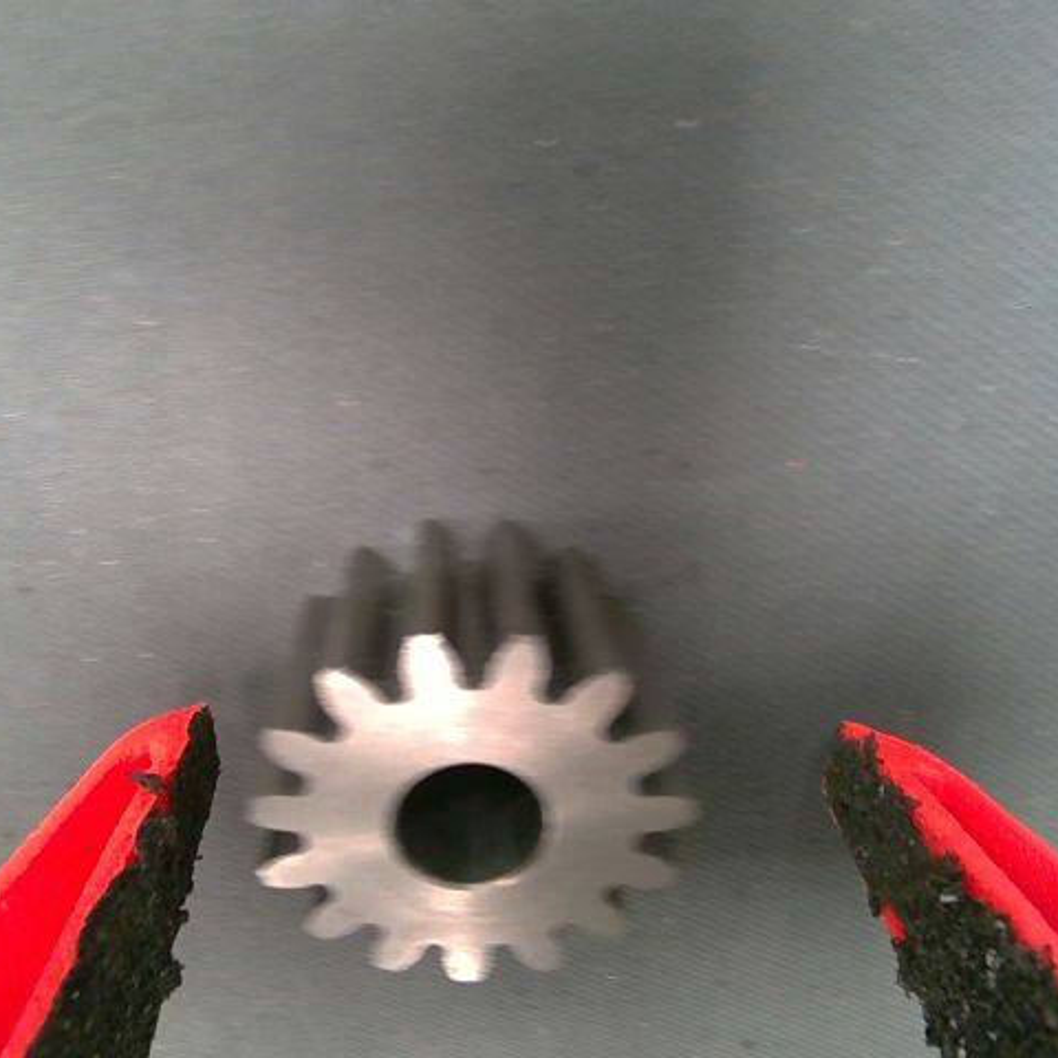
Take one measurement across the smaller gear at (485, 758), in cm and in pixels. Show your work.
Real span ≈ 4.8 cm
Endpoints: (407, 967), (563, 553)
Span in the image = √((563 - 407)² + (967 - 553)²) = 442 px
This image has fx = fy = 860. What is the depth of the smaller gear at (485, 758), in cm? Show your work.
Distance from the camera = focal length · real span / span in the image = 860 · 4.8 / 442 = 9.3 cm
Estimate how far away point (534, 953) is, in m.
0.09
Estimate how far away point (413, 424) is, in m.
0.10
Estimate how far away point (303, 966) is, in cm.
12.9
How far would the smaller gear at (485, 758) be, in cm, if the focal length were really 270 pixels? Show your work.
Distance from the camera = focal length · real span / span in the image = 270 · 4.8 / 442 = 2.9 cm
